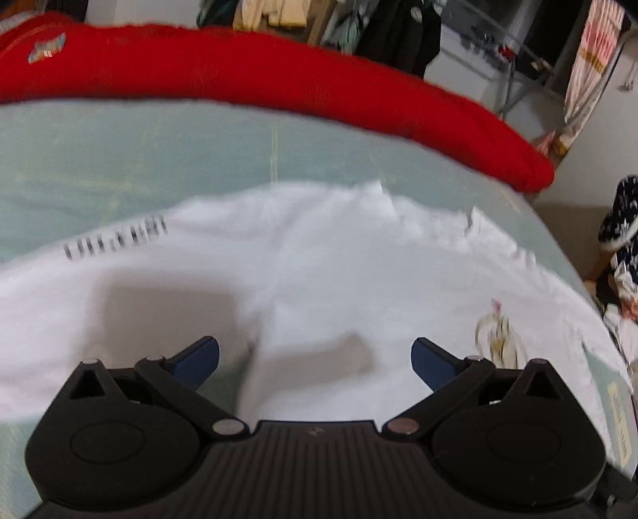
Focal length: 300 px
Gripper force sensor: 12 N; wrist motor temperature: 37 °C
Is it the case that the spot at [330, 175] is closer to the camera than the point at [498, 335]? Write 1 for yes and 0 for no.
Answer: 0
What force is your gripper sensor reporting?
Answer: My gripper force sensor is reporting 12 N.
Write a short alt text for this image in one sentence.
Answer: A white long-sleeved garment lies on a pale green surface in front of a black robotic gripper.
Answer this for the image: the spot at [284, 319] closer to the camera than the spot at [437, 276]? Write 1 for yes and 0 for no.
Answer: 1
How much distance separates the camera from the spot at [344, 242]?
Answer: That's 261 mm.
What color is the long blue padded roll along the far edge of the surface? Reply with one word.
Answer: Red
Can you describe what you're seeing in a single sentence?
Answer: My black gripper is over a white garment with dark lettering on its sleeve, spread on a pale green surface with a long red padded roll behind it and clothes hanging in the background.
